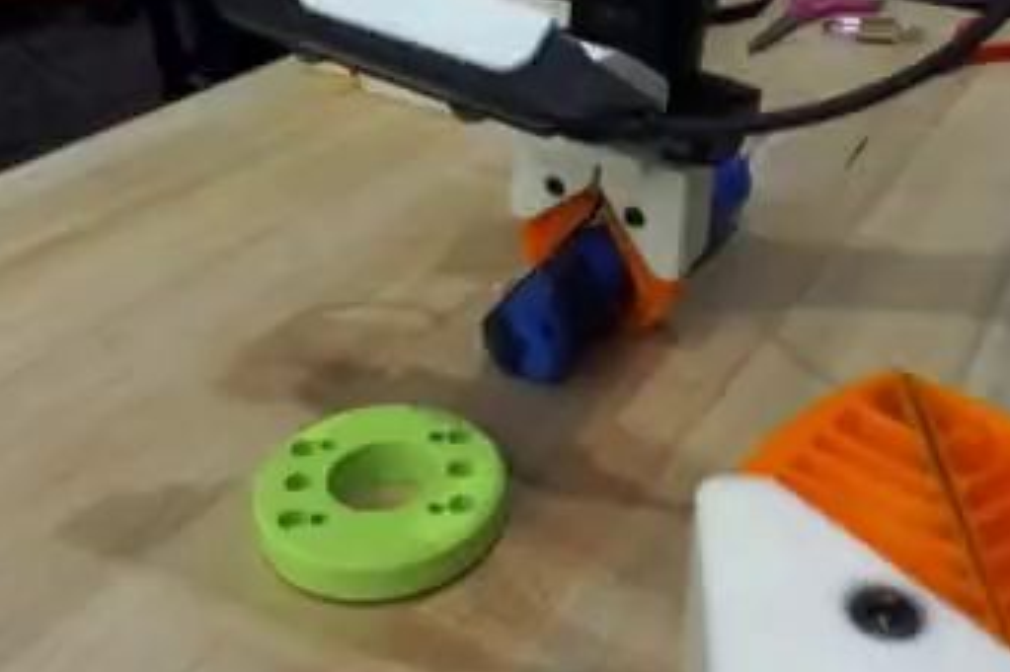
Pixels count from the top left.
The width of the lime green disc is 9 cm.
